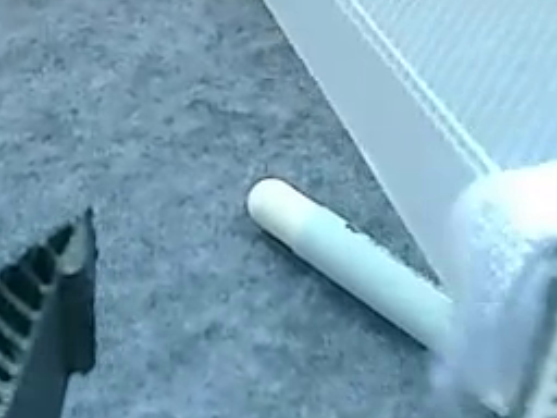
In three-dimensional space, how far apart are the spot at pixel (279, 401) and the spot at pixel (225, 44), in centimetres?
9.7
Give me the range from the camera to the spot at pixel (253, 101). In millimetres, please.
252
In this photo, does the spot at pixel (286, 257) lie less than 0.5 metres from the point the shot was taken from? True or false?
True
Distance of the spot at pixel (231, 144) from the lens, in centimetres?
24.5
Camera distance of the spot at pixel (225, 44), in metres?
0.261
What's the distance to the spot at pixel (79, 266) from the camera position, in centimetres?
11.2
